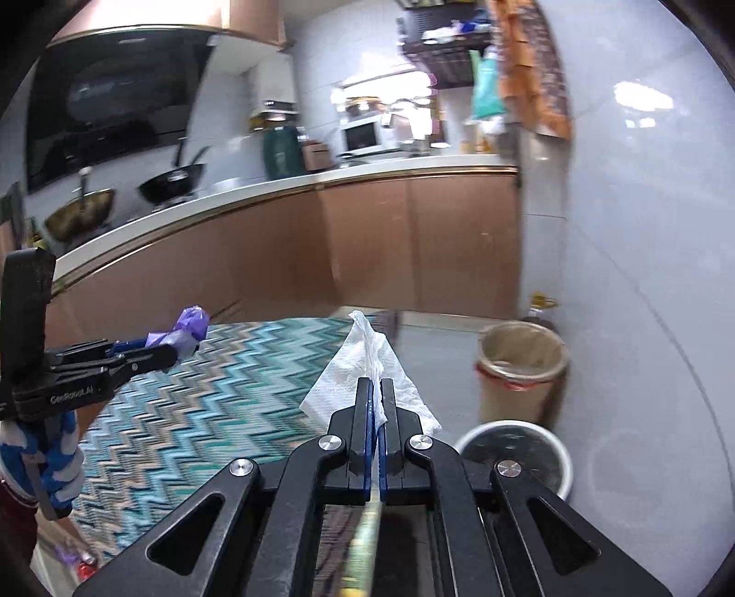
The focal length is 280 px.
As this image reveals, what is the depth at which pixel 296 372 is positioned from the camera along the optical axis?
1.461 ft

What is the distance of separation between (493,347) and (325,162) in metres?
1.374

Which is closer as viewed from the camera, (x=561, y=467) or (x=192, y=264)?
(x=561, y=467)

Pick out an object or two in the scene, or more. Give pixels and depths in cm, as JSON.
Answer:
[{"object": "white tissue", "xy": [362, 362], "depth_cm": 14.8}]

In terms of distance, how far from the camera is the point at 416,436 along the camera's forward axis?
84mm

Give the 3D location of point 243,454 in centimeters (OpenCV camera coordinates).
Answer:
(-16.7, 18.0, 30.1)

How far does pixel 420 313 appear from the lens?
1358 mm

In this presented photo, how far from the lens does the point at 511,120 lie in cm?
61.3

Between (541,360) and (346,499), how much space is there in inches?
34.54

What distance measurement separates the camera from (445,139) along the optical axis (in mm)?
1378

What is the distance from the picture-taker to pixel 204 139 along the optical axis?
44.05 inches

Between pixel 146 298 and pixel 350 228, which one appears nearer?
pixel 146 298

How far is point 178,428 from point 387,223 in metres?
1.099

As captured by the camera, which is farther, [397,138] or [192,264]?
[397,138]

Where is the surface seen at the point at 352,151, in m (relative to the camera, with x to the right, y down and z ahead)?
(-0.141, -1.011, 1.569)

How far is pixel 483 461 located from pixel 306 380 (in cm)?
41.9

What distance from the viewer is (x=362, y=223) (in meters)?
1.252

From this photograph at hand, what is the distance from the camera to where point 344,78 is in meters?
1.396
